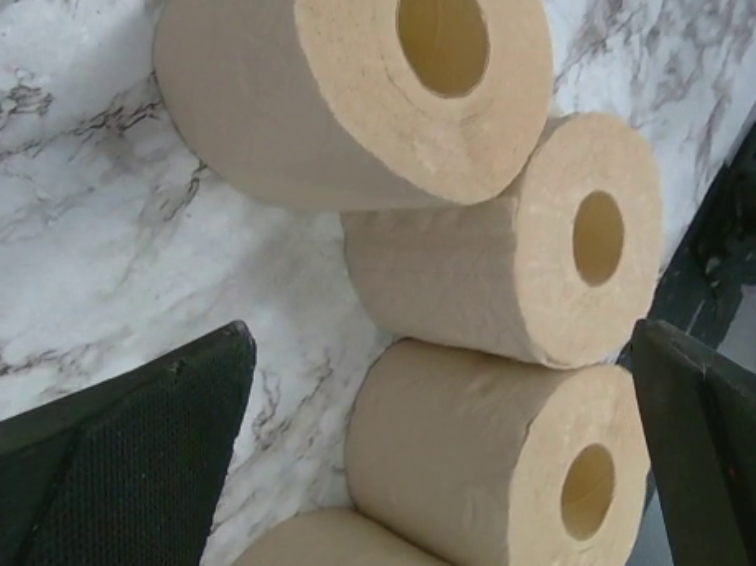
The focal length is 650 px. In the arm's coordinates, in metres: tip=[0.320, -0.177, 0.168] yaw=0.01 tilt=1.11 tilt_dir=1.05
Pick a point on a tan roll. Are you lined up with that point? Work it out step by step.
Tan roll: at (353, 56)
Where the gripper would land if it went straight down: (179, 305)
Offset right in the picture ~ 0.005 m
Offset up in the picture ~ 0.075 m
Picture right, in the arm's axes = (cos(yaw), sin(yaw)) = (cos(0.01), sin(0.01)) = (1.000, 0.010)
Picture up, in the arm's axes = (-sin(yaw), cos(yaw)) = (-0.010, 1.000)
Move = offset right * picture right + offset up * picture up = 0.005 * (1.000, 0.010) + 0.075 * (-0.010, 1.000) = (0.004, 0.075) m
Target = tip + move = (0.320, -0.177) + (0.004, 0.075) = (0.324, -0.102) m
Length of the move = sqrt(0.004**2 + 0.075**2) = 0.075 m
Lined up (within 0.02 m)? 0.075 >= 0.02, so no
